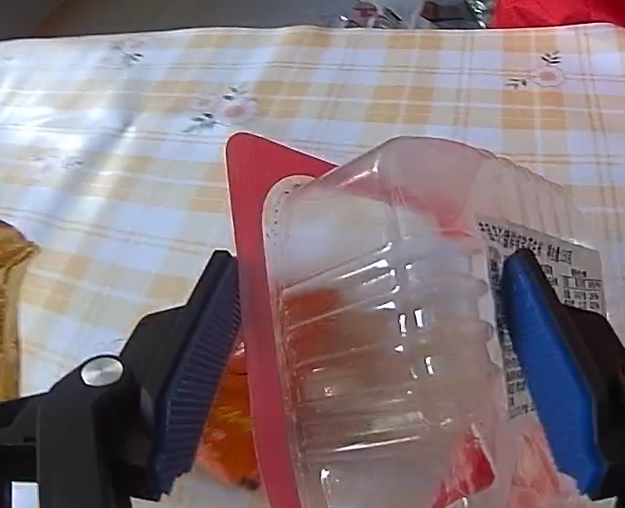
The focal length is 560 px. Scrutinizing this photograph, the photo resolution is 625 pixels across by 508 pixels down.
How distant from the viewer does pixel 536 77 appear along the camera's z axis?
414 mm

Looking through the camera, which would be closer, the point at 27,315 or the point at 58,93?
the point at 27,315

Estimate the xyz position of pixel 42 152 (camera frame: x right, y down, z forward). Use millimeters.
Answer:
(-246, -80, 464)

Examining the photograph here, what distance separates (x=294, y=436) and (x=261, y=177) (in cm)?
6.1

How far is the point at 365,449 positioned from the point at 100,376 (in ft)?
0.181

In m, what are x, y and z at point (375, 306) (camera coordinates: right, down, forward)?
(0.012, 0.011, 0.112)

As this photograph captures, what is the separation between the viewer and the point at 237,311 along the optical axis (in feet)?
0.382

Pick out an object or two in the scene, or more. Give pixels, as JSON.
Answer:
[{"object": "clear plastic tray", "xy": [419, 343]}]

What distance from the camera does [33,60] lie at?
58.6 cm

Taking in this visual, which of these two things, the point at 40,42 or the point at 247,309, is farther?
the point at 40,42

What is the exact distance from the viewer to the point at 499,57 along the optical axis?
43.7 centimetres

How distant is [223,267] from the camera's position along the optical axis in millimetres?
113

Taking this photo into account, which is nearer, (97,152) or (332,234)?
(332,234)

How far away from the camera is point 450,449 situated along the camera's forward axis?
4.28 inches

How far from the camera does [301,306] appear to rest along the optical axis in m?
0.119

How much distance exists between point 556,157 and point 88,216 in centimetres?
34.2

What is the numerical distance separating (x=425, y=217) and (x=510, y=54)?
390mm

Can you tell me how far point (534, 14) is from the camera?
464 millimetres
